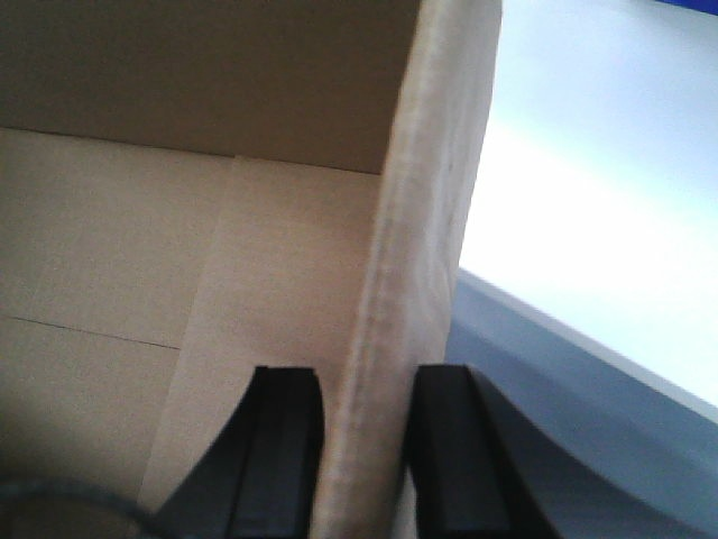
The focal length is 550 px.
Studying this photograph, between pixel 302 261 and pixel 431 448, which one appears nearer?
pixel 431 448

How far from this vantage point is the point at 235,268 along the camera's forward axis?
1.124ft

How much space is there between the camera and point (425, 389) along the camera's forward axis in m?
0.096

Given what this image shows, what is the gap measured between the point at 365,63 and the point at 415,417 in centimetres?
13.8

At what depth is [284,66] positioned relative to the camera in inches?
8.35

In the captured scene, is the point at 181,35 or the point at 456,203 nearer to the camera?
the point at 456,203

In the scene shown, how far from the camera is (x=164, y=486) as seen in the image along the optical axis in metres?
0.318

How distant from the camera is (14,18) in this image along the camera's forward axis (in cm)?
23.8

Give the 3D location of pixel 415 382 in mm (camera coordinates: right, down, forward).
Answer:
(10, 24, 100)

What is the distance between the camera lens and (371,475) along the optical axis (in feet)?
0.263

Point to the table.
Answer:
(595, 225)

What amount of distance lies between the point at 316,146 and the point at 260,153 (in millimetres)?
50

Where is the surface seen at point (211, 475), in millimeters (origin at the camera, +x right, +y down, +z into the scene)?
(-21, 31, 78)

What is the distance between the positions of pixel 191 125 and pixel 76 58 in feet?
0.208

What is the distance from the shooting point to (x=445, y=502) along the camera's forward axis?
0.075m

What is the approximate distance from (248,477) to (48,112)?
0.326m

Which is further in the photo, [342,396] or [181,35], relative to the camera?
[181,35]

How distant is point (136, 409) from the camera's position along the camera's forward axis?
328 mm
